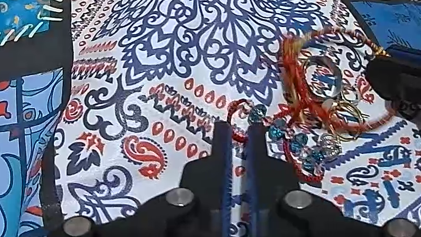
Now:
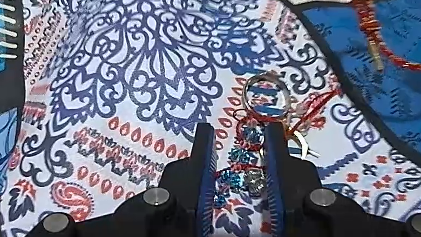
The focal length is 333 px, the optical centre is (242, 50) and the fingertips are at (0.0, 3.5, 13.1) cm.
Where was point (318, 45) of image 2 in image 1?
[365, 32]
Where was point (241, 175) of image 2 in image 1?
[313, 139]
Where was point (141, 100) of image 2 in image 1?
[215, 65]
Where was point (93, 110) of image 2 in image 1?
[170, 68]
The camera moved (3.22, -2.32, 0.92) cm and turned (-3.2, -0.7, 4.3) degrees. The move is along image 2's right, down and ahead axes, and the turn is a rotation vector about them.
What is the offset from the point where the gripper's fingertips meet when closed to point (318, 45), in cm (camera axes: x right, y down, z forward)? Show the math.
Match in image 1: (365, 32)
Lens distortion: too large to triangulate
Depth by eye: about 16.9 cm
Right of the camera: about 4.0 cm
Down from the camera: about -0.3 cm
Offset = (right, down, depth) - fingertips = (4.0, -0.3, 16.9) - (0.0, 3.5, 13.1) = (4.0, -3.8, 3.8) cm
Between the fingers? no
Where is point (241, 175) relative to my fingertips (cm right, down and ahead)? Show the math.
Match in image 1: (313, 139)
Lens distortion: small
Without the rotation = (313, 139) rotated by (3.2, 0.7, -4.3) degrees = (322, 114)
Shift in x = 322 - 241 = 81 px
Pixels from centre = 322 - 242 = 80 px
Depth = (focal length * move right - pixels from centre * move ahead) / shift = (333 * 3.22 - 80 * 0.92) / 81 = (1072.26 - 73.6) / 81 = 998.66 / 81 = 12.3 cm
Right of the camera: about 0.0 cm
Down from the camera: about 4.9 cm
Offset = (right, down, depth) - fingertips = (0.0, 4.9, 12.3) - (0.0, 3.5, 13.1) = (0.0, 1.4, -0.8) cm
Between the fingers? maybe
